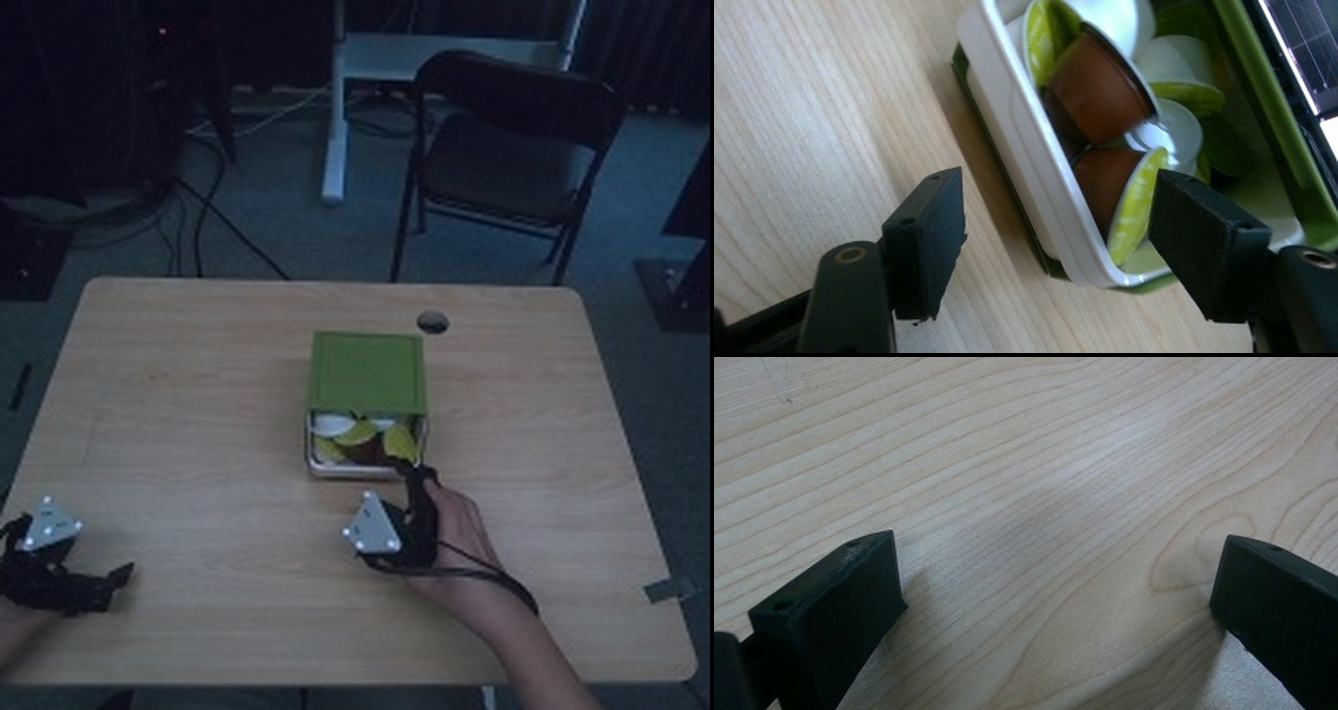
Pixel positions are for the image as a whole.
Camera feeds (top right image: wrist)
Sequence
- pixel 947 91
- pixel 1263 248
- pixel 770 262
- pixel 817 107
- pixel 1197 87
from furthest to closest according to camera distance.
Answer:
pixel 947 91
pixel 1197 87
pixel 817 107
pixel 770 262
pixel 1263 248

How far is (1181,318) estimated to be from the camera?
0.301 m

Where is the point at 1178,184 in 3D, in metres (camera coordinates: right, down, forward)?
(0.042, 0.002, 0.087)

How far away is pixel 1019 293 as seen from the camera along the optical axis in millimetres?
167

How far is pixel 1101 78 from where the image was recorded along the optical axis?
0.127 m

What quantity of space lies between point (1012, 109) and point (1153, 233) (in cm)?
6.9

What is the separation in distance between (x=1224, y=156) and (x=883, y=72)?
0.594 feet

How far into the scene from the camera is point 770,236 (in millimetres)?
100

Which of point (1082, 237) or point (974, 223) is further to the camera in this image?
point (974, 223)

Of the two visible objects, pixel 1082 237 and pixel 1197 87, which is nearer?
pixel 1082 237

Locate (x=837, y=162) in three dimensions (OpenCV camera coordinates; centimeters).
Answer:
(-7.2, -0.6, 12.2)

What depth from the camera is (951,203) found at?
9.3cm

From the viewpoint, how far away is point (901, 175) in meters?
0.140

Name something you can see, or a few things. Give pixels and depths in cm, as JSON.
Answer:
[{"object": "white tray", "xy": [1009, 139], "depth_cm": 13.1}, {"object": "lime lid", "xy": [1136, 209], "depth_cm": 12.5}]

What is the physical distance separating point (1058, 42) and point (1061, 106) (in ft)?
0.116

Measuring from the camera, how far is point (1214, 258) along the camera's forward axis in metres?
0.071

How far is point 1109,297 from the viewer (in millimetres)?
225

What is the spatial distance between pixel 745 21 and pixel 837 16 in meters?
0.035
